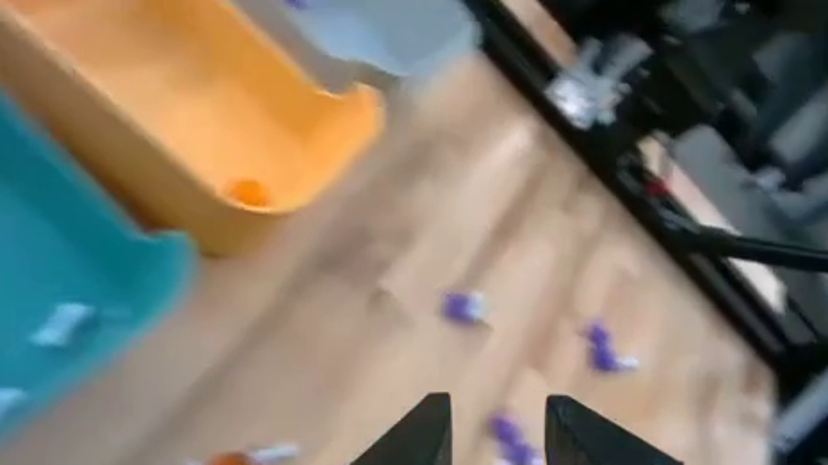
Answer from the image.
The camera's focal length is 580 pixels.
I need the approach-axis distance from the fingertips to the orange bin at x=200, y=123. ~30 cm
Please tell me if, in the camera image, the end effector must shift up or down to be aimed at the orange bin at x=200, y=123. Up
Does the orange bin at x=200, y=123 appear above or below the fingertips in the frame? Above
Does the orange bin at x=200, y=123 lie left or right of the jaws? Left
